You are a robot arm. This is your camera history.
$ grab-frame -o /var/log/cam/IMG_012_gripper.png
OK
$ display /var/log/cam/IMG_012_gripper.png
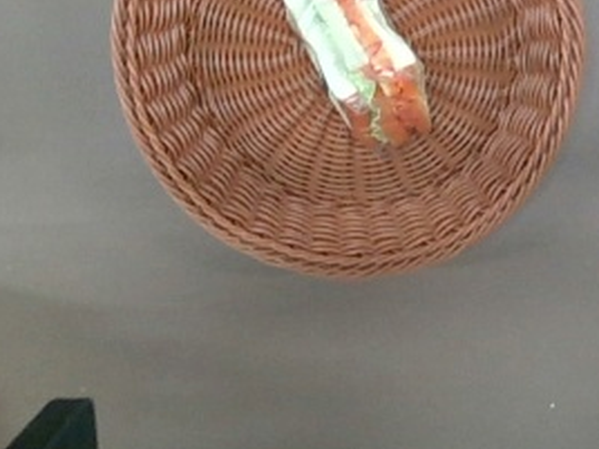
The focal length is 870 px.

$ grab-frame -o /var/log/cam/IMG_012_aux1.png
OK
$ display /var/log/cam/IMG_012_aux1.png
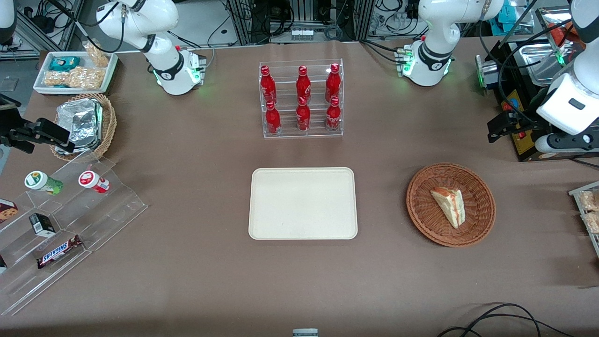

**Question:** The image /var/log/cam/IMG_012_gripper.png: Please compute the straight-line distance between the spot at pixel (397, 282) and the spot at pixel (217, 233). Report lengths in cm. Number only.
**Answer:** 13.8

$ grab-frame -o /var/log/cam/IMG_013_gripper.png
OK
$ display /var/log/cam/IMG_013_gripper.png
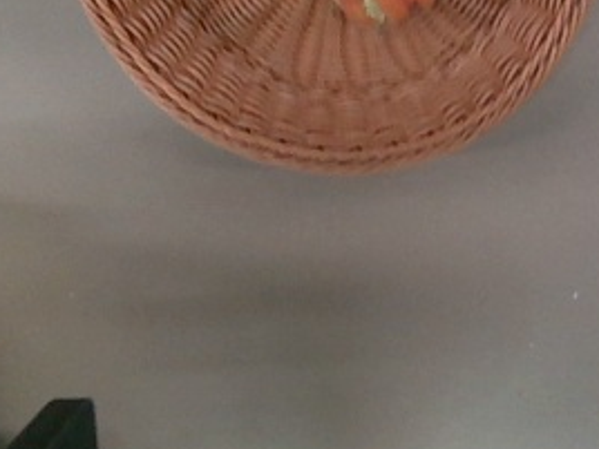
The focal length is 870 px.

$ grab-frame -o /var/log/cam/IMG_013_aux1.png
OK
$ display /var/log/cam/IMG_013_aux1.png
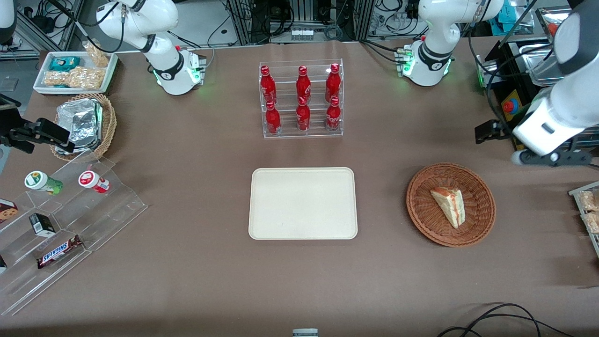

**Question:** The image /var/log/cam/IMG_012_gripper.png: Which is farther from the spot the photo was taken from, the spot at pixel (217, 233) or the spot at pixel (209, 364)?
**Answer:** spot at pixel (209, 364)

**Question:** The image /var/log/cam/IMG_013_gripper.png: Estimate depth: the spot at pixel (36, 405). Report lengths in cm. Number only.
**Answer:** 68.1

